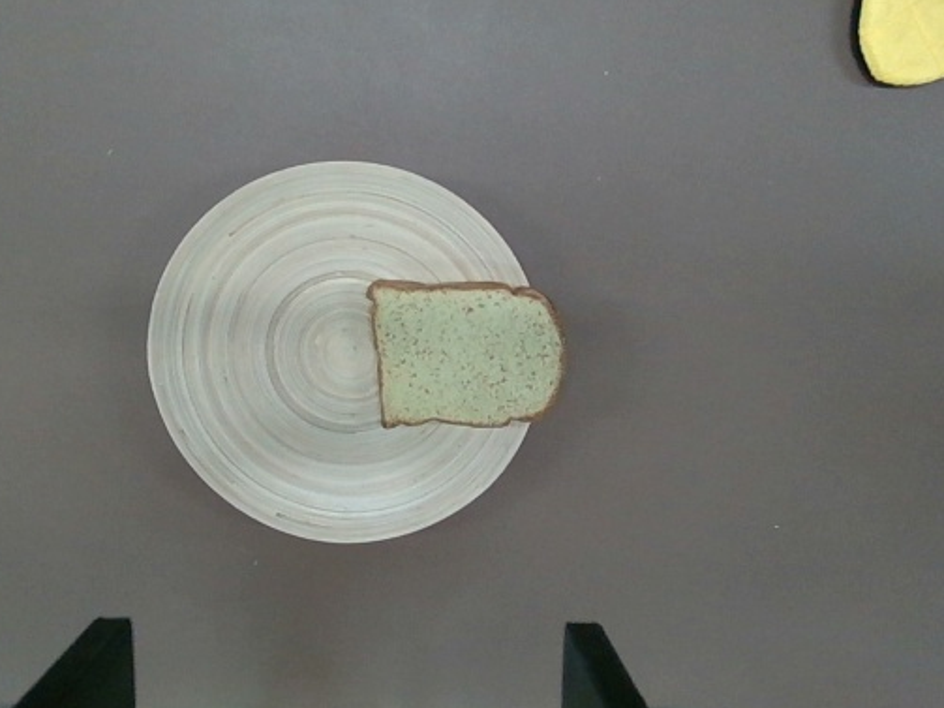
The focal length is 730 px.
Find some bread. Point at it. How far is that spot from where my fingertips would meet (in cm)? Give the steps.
Where the fingertips would meet: pixel (352, 636), depth ~ 16.4 cm
Bread: pixel (470, 354), depth ~ 54.0 cm
Forward = object depth - fingertip depth = 54.0 - 16.4 = 37.6 cm
Right of the fingertips ~ 6.4 cm
Down from the fingertips ~ -6.7 cm
Distance = sqrt(forward**2 + right**2 + down**2) = sqrt(37.6**2 + 6.4**2 + (-6.7)**2) = 38.7 cm
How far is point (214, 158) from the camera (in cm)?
54.5
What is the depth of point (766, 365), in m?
0.592
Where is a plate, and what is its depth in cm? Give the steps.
Position in the image: (261, 348)
Edge pixels: (335, 162), (340, 541)
Apparent size = sqrt((340 - 335)**2 + (541 - 162)**2) = 379 px
Physical size ~ 29.8 cm
Depth = focal length * physical size / apparent size = 730 * 29.8 / 379 = 57.4 cm
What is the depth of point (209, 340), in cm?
56.2
